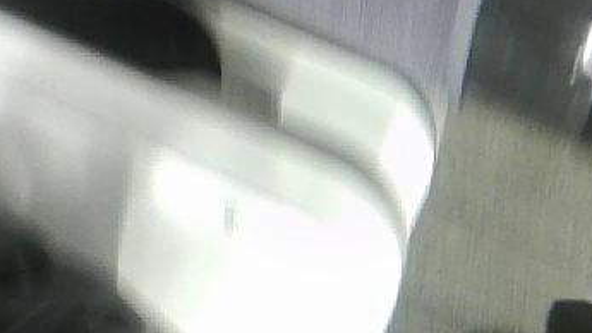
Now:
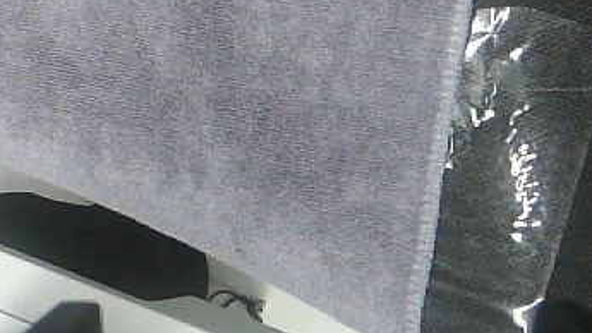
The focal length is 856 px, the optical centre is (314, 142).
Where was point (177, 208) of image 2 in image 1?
out of view
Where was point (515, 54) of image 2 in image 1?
out of view
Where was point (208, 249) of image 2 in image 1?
out of view
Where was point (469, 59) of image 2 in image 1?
out of view
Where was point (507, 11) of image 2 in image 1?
out of view
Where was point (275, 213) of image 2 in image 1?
out of view
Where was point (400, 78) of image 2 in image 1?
out of view
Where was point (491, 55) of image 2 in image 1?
out of view
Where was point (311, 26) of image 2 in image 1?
out of view
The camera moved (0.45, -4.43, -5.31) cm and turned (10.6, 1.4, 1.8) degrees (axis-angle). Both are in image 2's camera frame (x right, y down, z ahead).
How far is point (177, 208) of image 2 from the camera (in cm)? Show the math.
Same point in image 1: out of view, so can't triangulate
Depth ≈ 30.6 cm
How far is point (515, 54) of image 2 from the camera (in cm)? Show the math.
Same point in image 1: out of view, so can't triangulate
Depth ≈ 27.6 cm
